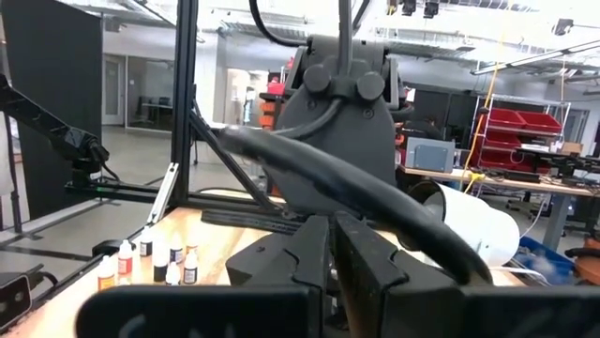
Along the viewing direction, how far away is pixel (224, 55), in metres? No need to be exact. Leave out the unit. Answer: 4.78
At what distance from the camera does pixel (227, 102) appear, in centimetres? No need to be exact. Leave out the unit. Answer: 483
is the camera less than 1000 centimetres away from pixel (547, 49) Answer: Yes.
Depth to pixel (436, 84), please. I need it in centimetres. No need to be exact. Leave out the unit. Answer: 473
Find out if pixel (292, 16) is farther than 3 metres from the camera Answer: Yes.
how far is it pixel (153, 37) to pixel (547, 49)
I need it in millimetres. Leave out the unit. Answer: 5900
